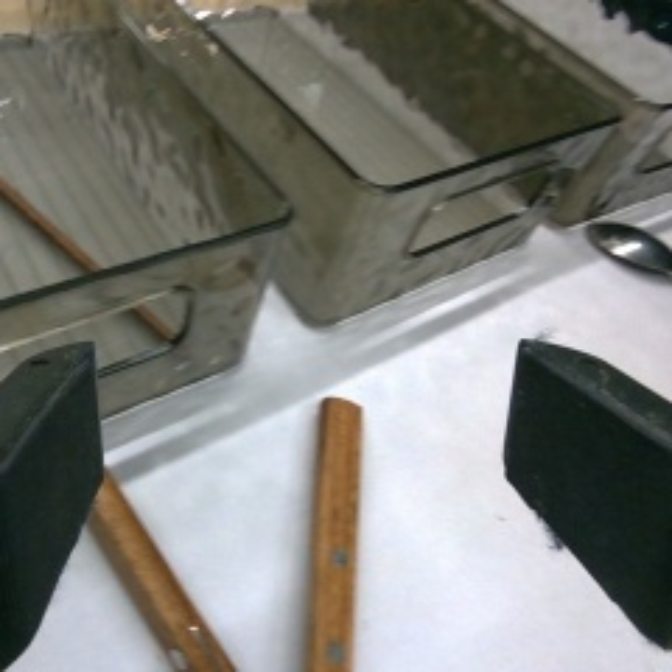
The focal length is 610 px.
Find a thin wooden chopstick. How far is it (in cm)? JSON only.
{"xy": [337, 471], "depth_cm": 20.6}
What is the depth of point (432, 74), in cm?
35.3
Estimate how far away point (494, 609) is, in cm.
19.9
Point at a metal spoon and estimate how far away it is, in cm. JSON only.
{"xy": [623, 242], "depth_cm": 33.2}
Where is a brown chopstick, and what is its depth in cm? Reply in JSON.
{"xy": [189, 642], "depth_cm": 16.5}
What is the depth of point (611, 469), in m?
0.077
